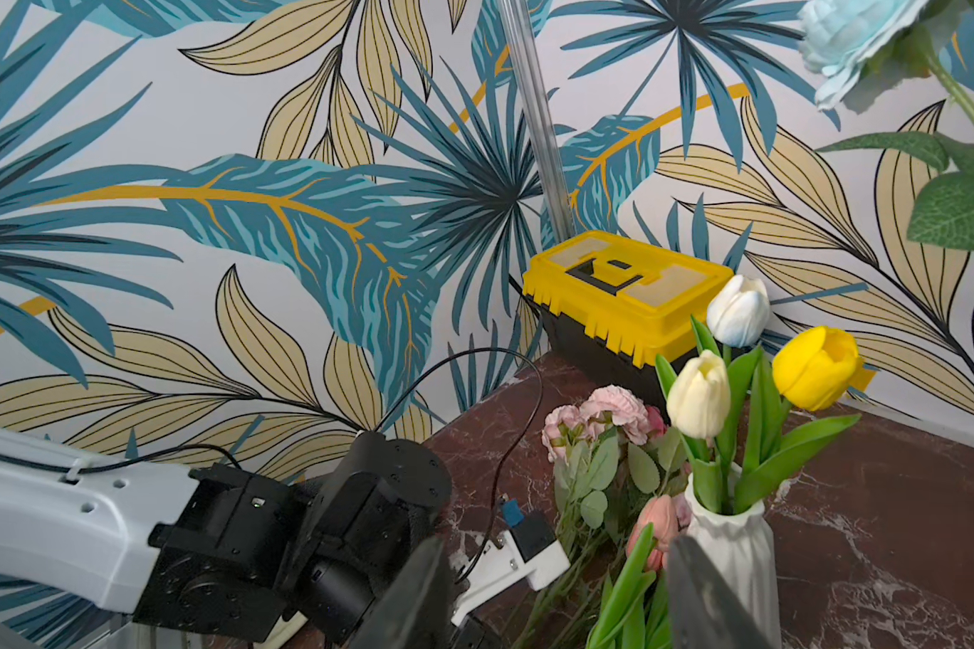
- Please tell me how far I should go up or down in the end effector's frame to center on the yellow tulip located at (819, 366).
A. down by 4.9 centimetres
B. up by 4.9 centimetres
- A. down by 4.9 centimetres
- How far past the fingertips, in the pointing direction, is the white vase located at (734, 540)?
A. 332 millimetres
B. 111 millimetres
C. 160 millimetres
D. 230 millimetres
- C. 160 millimetres
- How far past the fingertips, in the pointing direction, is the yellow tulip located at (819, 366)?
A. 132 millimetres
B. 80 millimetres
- A. 132 millimetres
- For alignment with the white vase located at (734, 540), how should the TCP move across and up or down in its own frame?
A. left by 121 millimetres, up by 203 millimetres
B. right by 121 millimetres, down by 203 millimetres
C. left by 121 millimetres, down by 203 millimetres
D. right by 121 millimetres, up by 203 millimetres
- B. right by 121 millimetres, down by 203 millimetres
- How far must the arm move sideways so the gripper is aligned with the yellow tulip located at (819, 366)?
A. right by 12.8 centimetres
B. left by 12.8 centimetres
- A. right by 12.8 centimetres
